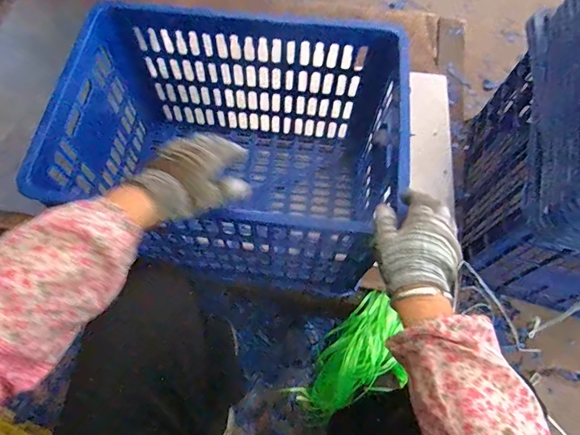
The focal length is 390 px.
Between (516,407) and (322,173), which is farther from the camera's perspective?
(322,173)

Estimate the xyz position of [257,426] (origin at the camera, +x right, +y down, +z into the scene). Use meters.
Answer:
(-0.066, 0.415, 0.747)

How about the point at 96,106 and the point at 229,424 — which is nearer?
the point at 96,106

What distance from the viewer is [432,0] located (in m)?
1.338

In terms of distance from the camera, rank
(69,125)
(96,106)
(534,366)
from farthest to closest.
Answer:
(534,366) → (96,106) → (69,125)

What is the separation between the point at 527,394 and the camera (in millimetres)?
323

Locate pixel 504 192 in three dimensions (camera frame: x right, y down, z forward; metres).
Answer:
(0.423, -0.047, 0.798)

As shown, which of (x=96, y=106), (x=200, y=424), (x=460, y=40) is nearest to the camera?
(x=96, y=106)

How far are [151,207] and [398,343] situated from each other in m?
0.265

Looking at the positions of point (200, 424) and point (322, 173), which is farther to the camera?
point (322, 173)

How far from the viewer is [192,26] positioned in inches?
25.77

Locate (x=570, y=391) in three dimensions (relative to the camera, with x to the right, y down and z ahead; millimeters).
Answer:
(583, 366, 826)

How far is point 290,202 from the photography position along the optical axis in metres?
0.816

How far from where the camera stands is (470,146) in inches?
41.48

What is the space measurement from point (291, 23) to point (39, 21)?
0.927 metres

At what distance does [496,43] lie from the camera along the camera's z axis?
1259 mm

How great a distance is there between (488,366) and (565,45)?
26.72 inches

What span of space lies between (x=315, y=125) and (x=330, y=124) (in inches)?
1.31

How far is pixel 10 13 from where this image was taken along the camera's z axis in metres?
1.111

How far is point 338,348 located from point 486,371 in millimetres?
428

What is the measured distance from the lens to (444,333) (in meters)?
0.329

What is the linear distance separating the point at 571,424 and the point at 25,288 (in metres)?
1.000

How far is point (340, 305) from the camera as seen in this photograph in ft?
2.688
